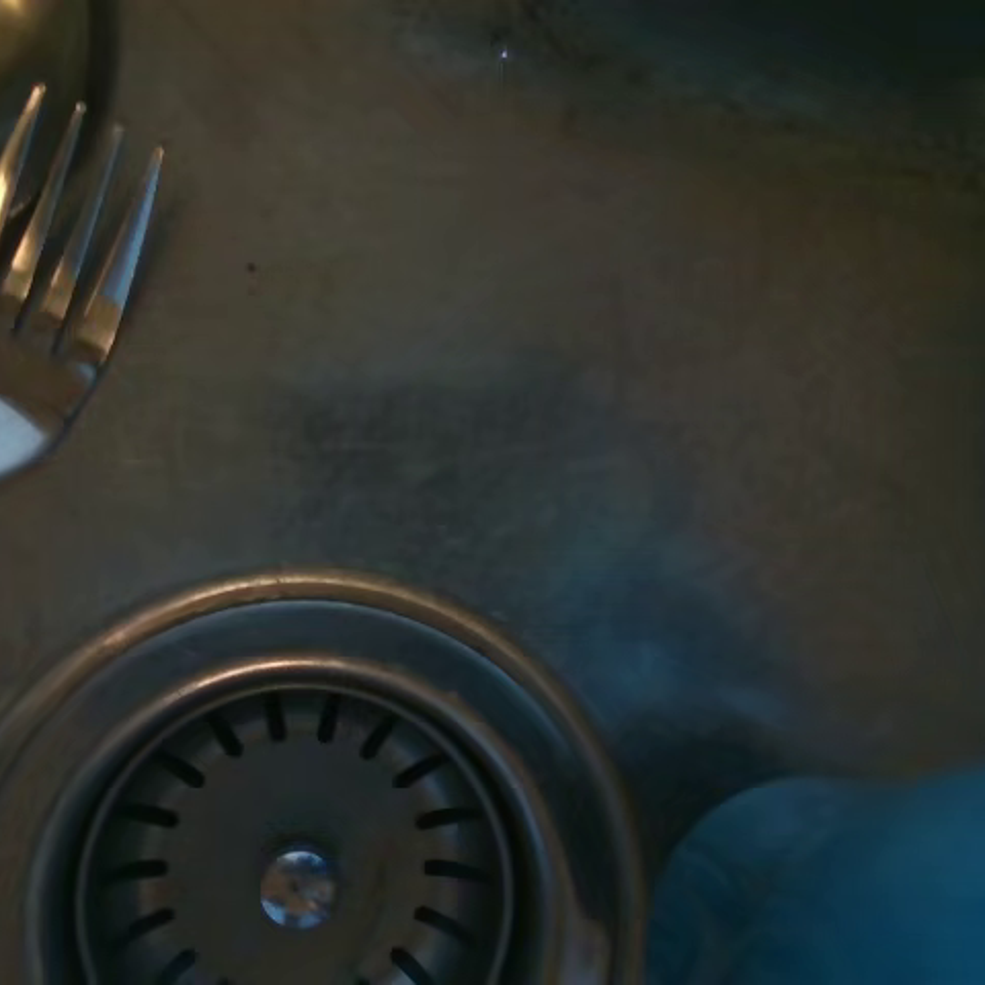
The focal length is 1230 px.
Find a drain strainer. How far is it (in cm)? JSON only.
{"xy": [306, 836], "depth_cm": 22.0}
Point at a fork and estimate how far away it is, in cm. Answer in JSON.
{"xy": [7, 368], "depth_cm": 20.6}
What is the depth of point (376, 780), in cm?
22.0
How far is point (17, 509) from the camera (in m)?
0.209
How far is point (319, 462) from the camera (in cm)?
21.3
